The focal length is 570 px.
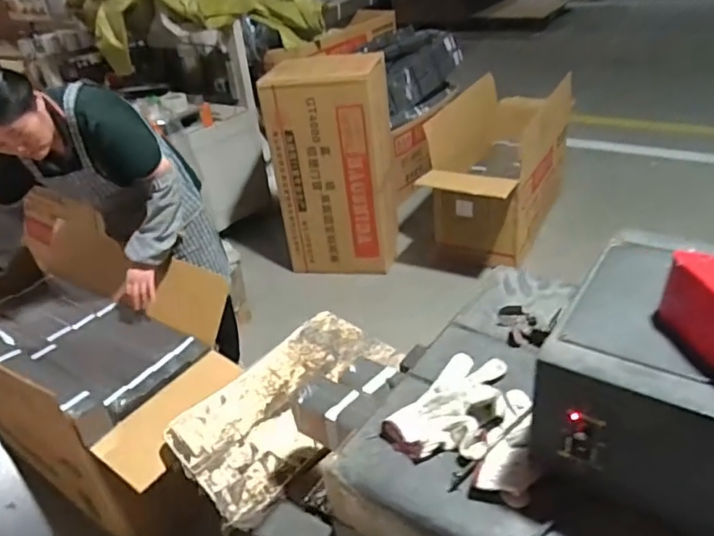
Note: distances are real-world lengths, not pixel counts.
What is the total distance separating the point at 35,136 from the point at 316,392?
1042 mm

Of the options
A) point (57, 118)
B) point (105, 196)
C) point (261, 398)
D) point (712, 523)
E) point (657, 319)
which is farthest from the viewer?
point (105, 196)

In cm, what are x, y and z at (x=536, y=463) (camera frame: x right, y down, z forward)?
(20.4, 22.3, 65.8)

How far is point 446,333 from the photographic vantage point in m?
0.914

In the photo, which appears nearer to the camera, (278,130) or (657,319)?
(657,319)

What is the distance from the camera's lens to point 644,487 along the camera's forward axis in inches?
23.28

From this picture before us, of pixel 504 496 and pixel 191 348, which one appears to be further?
pixel 191 348

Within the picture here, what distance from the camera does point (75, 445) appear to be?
4.821 ft

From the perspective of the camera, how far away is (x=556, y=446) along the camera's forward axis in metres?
0.638

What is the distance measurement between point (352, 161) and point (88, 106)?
1.264 m

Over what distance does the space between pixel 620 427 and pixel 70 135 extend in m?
1.581

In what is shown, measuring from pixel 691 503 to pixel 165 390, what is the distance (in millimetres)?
1375

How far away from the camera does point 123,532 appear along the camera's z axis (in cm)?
158.9

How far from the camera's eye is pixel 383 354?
57.38 inches

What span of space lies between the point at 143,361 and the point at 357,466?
3.850 ft

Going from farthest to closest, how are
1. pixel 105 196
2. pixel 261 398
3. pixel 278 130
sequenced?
pixel 278 130, pixel 105 196, pixel 261 398

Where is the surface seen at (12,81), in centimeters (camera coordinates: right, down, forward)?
(-85.8, -46.5, 141.0)

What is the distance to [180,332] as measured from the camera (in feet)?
5.926

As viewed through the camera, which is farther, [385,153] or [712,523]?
[385,153]

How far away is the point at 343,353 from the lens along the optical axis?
1.488 meters

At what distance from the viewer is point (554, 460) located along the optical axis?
2.115 feet

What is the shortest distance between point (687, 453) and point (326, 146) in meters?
2.251

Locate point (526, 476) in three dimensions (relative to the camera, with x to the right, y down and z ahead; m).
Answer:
(0.194, 0.238, 0.661)
